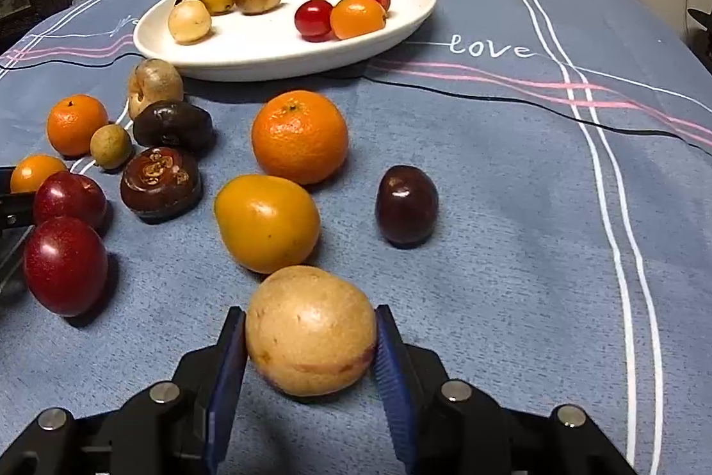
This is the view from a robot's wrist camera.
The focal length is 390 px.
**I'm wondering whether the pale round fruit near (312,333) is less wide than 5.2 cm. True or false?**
true

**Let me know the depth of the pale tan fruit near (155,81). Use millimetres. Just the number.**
214

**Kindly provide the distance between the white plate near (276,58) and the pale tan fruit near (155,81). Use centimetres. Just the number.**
7.5

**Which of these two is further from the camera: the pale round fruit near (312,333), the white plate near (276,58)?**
white plate

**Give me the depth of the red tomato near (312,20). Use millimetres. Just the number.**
264

